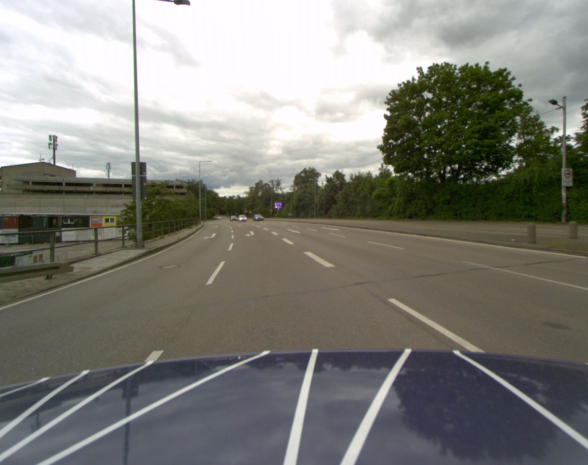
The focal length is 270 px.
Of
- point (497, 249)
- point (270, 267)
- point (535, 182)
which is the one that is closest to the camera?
point (270, 267)

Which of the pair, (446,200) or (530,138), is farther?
(446,200)

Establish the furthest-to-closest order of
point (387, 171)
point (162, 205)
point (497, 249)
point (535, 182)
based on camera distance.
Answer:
point (387, 171)
point (162, 205)
point (535, 182)
point (497, 249)

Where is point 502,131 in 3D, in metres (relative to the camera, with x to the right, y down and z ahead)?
(16.49, -7.95, 19.84)

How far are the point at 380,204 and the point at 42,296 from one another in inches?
1389

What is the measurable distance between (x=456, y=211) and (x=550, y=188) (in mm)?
8763

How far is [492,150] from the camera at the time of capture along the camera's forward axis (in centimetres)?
2028

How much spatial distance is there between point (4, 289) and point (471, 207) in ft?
95.8

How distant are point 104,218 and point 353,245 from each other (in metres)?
70.9

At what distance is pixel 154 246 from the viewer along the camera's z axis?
14.9 m

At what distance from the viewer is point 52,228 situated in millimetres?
64201

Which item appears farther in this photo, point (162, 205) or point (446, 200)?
point (162, 205)

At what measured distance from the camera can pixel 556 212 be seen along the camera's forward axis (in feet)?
56.9

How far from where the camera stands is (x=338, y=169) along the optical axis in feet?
180

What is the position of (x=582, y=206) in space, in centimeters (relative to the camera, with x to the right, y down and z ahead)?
(1863, -166, 1611)

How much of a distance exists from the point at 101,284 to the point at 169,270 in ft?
6.01

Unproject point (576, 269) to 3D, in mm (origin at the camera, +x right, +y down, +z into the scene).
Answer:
(6906, 910, 6221)

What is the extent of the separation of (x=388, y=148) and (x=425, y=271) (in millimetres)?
23415

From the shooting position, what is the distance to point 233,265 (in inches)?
366

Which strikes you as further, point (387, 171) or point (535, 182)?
point (387, 171)

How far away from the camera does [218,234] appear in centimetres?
2369

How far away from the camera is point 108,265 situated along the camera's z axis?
32.8 ft

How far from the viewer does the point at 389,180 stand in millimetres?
36141
